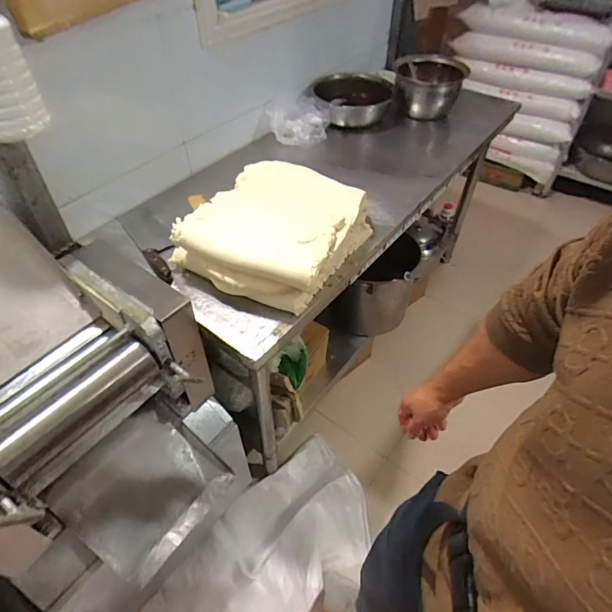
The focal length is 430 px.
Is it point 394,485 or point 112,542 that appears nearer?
point 112,542

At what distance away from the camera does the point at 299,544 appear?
4.153 ft

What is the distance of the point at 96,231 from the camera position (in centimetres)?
106.6

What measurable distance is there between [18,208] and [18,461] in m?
0.502

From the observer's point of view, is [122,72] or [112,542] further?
[122,72]

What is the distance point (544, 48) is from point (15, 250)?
224.4 cm

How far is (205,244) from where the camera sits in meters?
0.857

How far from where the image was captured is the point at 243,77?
1.393m

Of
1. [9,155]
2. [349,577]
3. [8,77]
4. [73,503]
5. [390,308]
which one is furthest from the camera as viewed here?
[390,308]

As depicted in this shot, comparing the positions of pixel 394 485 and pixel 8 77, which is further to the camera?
pixel 394 485

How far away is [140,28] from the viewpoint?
93.0 centimetres

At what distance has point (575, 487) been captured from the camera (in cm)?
26.6

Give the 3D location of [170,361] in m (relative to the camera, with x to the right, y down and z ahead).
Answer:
(-0.269, 0.111, 0.857)

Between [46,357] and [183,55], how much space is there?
2.732 ft

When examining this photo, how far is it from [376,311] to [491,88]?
1309 millimetres

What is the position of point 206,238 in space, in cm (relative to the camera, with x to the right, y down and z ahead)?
(-20.0, -13.5, 86.7)

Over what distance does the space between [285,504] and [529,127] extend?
2.057 m

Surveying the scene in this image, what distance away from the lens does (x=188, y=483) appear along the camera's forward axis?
1.005 metres

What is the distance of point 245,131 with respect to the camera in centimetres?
127.6

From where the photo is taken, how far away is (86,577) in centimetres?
88.2

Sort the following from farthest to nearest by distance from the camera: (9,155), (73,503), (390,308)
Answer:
1. (390,308)
2. (73,503)
3. (9,155)

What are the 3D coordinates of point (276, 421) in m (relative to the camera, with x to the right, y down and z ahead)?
(-0.087, 0.344, 1.285)

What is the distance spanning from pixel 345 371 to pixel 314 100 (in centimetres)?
93.2
